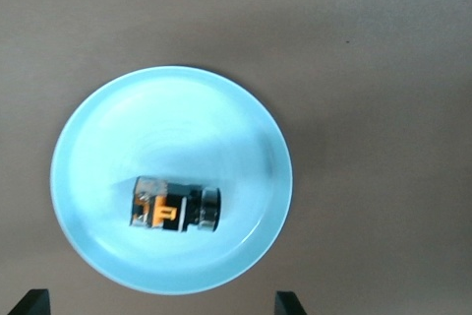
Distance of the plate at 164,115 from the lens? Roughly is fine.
about 0.29 m
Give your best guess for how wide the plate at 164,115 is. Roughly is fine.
about 0.18 m
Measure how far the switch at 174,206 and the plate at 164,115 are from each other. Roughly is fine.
about 0.07 m
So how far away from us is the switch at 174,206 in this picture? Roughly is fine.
about 0.28 m
